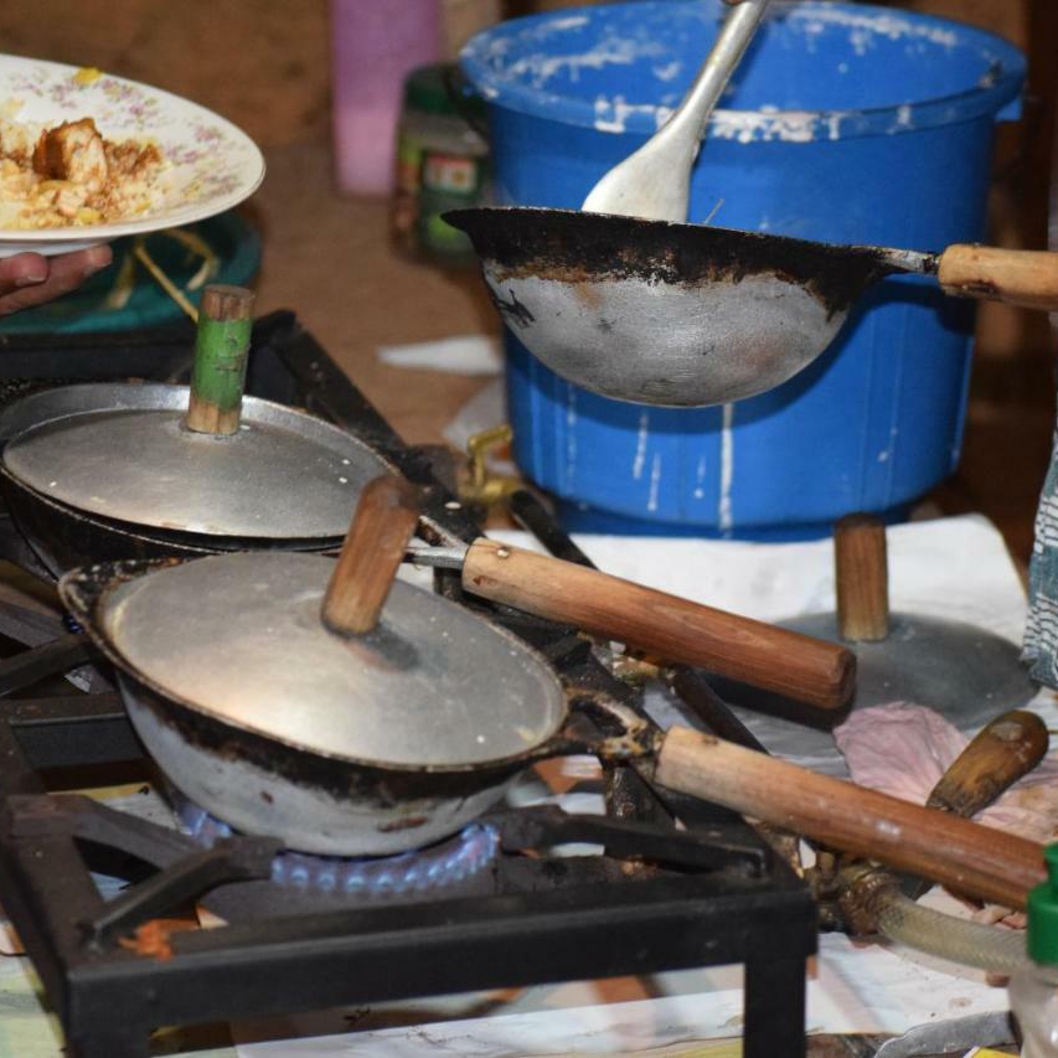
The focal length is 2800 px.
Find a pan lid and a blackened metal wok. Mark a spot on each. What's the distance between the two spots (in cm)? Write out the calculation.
Pan lid: pixel (326, 672), depth ~ 105.9 cm
Blackened metal wok: pixel (716, 298), depth ~ 126.9 cm
Difference across the image ~ 22.9 cm
Depth difference = 126.9 - 105.9 = 21.0 cm
Total distance = sqrt(difference across the image**2 + depth difference**2) = sqrt(22.9**2 + 21.0**2) = 31.1 cm
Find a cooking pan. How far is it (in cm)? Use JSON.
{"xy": [426, 713], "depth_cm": 105.9}
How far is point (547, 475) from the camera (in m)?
1.84
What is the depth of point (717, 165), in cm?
162.1
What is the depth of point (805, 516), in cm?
178.6
